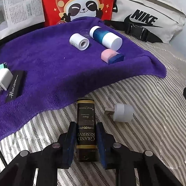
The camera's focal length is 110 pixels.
In this image, the depth of the small white bottle located at [123, 112] is roughly 0.118 m.
The camera sees the blue-and-white bottle located at [105, 38] at a depth of 0.198 m.
Seen from the camera, the white roll located at [79, 42] lies at a depth of 0.188 m.
